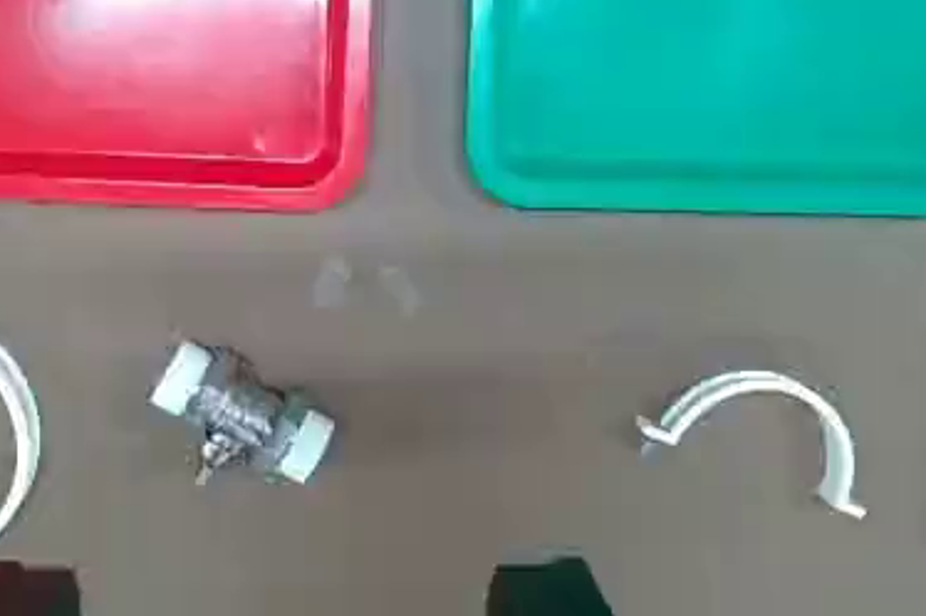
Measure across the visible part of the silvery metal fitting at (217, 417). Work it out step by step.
True span ≈ 10.2 cm
Endpoints: (158, 378), (310, 477)
Apparent span = √((310 - 158)² + (477 - 378)²) = 181 px
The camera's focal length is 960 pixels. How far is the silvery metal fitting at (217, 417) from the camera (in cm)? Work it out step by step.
Depth = focal length × true span / apparent span = 960 × 10.2 / 181 = 54.1 cm
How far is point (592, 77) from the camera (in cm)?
54.4
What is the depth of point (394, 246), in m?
0.563
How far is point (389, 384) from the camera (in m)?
0.579
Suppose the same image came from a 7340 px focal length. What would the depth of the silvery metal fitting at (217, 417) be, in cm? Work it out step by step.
Depth = focal length × true span / apparent span = 7340 × 10.2 / 181 = 413.6 cm
